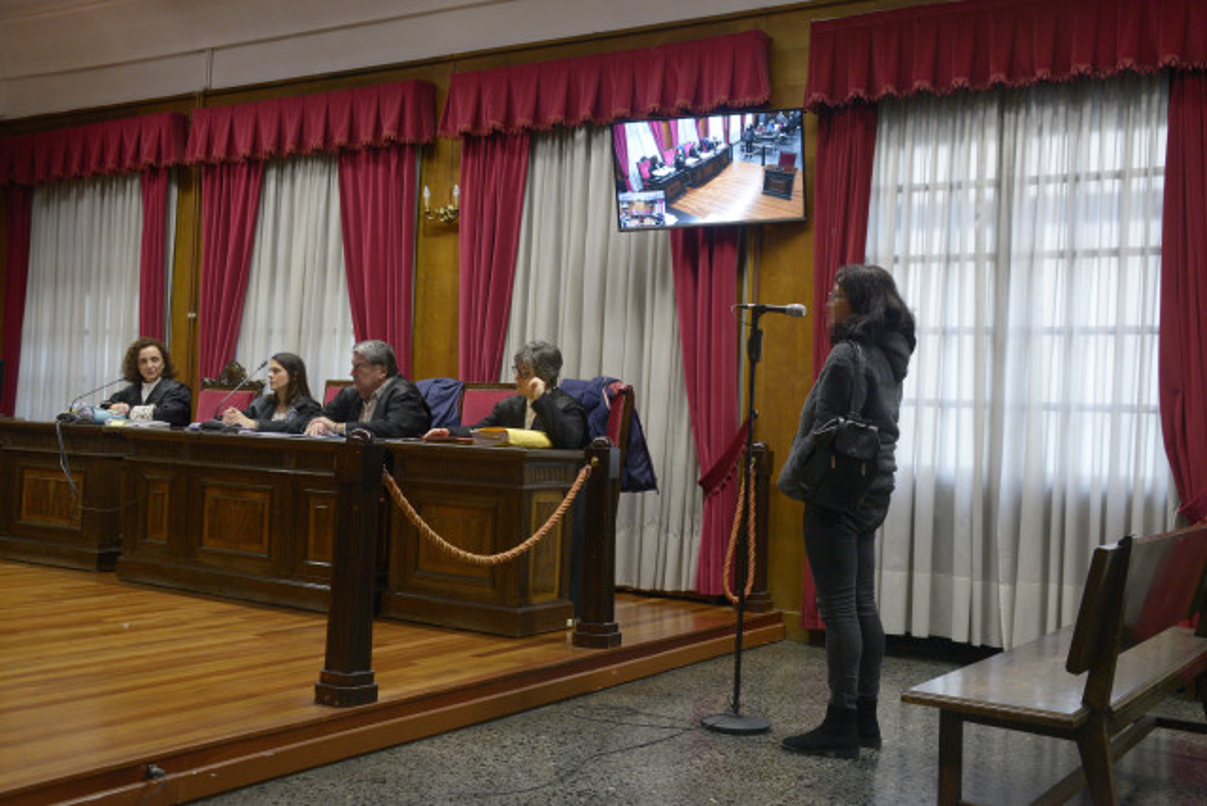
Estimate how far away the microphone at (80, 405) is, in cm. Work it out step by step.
Opposite edges: (67, 420), (119, 377)
Physical size across the line of sight: about 35.3 cm
Size in pixels = sqrt((119 - 67)^2 + (420 - 377)^2) = 67 px
Focal length: about 1190 px
Distance from the camera = focal length * physical size / size in pixels = 1190 * 35.3 / 67 = 627.0 cm
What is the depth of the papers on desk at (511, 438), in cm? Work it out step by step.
Opposite edges: (472, 434), (550, 440)
Physical size across the line of sight: about 31.6 cm
Size in pixels = sqrt((550 - 472)^2 + (440 - 434)^2) = 78 px
Distance from the camera = focal length * physical size / size in pixels = 1190 * 31.6 / 78 = 482.1 cm
